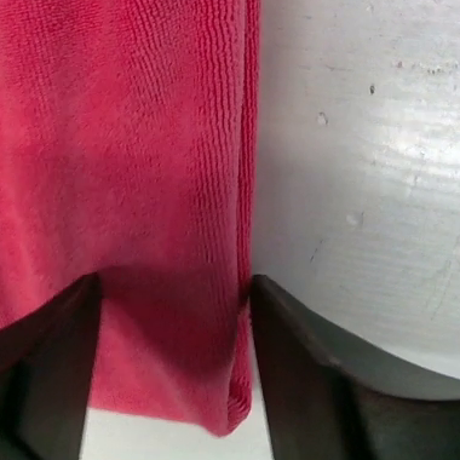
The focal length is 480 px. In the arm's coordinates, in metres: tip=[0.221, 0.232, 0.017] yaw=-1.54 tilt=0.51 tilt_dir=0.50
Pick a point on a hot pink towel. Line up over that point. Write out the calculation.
Hot pink towel: at (36, 97)
Where the gripper would land: (174, 286)
Offset right in the image ~ -0.034 m
Offset up in the image ~ 0.058 m
Image right, in the arm's axes = (cos(yaw), sin(yaw)) = (cos(-1.54), sin(-1.54)) = (0.031, -1.000)
Image up, in the arm's axes = (-sin(yaw), cos(yaw)) = (1.000, 0.031)
Move = offset right * image right + offset up * image up = -0.034 * (0.031, -1.000) + 0.058 * (1.000, 0.031) = (0.057, 0.036) m
New position = tip + move = (0.221, 0.232) + (0.057, 0.036) = (0.278, 0.268) m
Length of the move = sqrt(0.057**2 + 0.036**2) = 0.067 m
Already lined up (within 0.02 m)? 0.067 >= 0.02, so no
